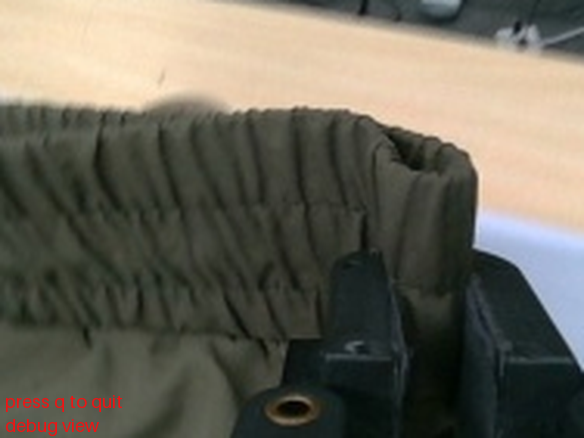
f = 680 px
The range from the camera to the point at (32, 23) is 0.327 meters.
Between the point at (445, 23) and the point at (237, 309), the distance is 1.185 meters.
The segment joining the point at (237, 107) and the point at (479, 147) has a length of 0.098 meters.
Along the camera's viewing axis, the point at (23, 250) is 0.192 meters out.
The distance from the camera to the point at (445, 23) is 1.260 meters.
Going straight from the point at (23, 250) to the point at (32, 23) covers 0.173 meters.
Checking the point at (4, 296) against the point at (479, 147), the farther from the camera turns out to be the point at (479, 147).
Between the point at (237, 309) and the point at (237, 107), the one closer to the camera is the point at (237, 309).
